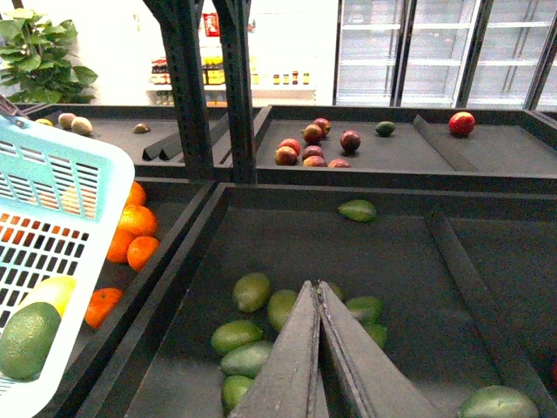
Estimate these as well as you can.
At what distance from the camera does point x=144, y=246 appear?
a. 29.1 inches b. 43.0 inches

a

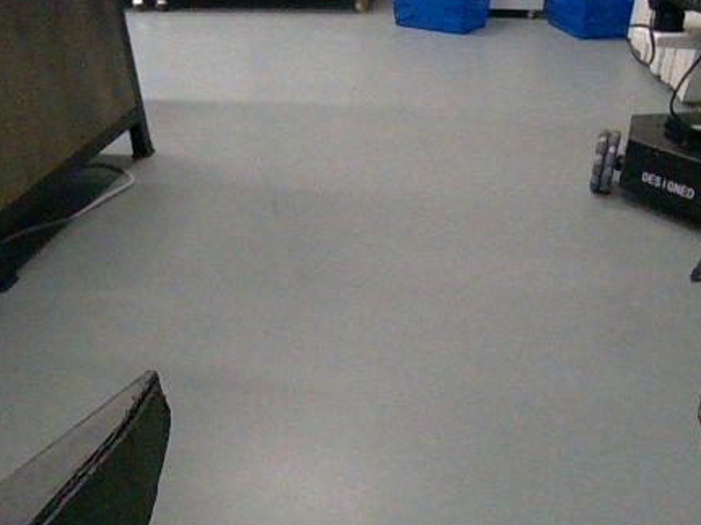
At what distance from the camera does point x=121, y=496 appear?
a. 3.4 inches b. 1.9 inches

a

